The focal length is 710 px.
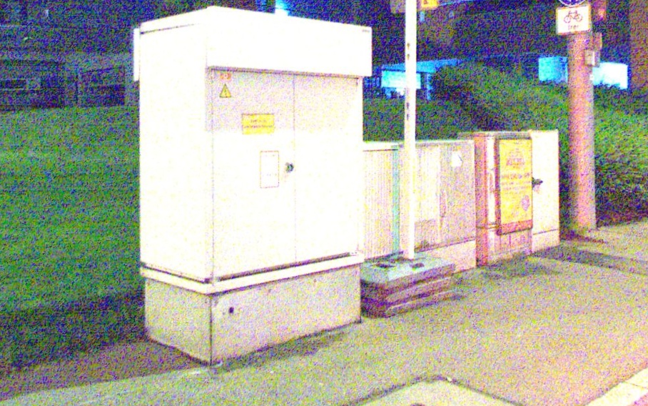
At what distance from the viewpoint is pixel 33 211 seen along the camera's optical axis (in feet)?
20.6

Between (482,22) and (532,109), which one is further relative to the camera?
(482,22)

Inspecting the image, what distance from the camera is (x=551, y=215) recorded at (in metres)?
7.50

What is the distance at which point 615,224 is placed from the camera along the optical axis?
29.1 feet

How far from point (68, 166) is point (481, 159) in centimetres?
472

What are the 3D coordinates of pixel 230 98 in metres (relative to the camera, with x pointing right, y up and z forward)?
(-0.53, 0.57, 3.93)

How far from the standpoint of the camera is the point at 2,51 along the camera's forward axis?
56090 millimetres

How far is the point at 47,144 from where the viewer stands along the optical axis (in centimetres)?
969

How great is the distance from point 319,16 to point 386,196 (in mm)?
1758

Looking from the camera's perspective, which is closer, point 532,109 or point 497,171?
point 497,171

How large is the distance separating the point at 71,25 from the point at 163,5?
170ft

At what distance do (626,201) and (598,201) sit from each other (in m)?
1.12

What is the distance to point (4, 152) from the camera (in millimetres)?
8577

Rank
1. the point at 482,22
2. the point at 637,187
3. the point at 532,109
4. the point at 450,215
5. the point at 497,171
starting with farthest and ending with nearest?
the point at 482,22
the point at 532,109
the point at 637,187
the point at 497,171
the point at 450,215

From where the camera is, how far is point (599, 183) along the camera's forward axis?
364 inches

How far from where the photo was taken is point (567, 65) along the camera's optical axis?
6680 centimetres

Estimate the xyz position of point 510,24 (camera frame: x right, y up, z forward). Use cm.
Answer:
(1198, 1105, 4526)

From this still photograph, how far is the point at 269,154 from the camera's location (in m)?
4.16

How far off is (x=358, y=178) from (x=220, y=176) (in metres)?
1.15

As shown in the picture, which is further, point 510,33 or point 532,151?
point 510,33

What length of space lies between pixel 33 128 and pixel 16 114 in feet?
6.44

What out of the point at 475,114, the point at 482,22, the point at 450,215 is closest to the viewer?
the point at 450,215

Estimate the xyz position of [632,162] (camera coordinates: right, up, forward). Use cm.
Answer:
(397, 52, 936)
